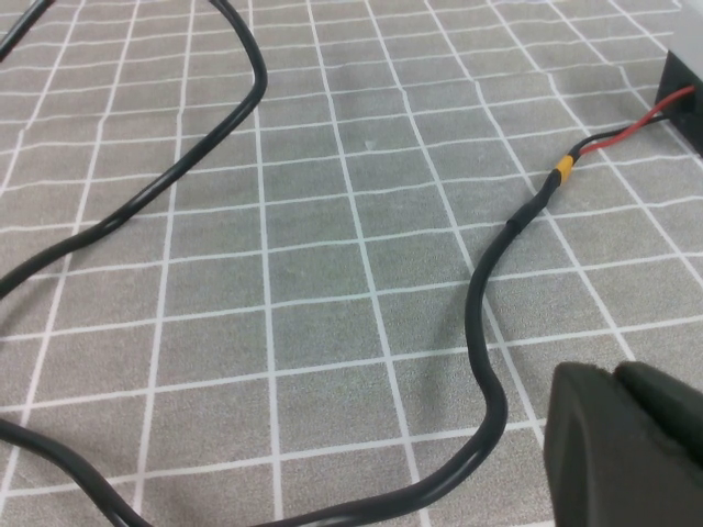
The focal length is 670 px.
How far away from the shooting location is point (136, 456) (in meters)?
0.257

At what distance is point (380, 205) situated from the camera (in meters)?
0.348

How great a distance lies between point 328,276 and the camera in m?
0.315

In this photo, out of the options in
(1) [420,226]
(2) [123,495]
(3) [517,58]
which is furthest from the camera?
(3) [517,58]

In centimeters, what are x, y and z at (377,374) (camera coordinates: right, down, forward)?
(0.9, 4.3, 27.1)

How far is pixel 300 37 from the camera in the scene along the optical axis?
1.629ft

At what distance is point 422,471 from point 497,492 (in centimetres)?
2.6

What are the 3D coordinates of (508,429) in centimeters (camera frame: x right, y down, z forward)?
(5.7, 5.9, 24.7)

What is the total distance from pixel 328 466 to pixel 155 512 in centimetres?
6.4

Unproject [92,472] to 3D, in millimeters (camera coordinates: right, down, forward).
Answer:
(-94, 73, 243)

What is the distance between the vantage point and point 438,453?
243 millimetres

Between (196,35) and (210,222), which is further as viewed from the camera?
(196,35)

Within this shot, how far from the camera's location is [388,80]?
44.4 cm

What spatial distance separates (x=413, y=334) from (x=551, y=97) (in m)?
0.208

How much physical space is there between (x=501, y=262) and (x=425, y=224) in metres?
0.045

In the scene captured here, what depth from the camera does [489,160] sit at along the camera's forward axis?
369 mm

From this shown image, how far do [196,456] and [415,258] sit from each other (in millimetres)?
133

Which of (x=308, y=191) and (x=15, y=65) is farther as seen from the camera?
(x=15, y=65)

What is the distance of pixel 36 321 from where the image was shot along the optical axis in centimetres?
31.2

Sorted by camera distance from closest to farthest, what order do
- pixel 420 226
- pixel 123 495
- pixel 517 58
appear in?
1. pixel 123 495
2. pixel 420 226
3. pixel 517 58

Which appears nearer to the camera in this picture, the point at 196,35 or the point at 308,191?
the point at 308,191

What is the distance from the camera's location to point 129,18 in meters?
0.550

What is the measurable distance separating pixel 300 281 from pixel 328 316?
0.089ft
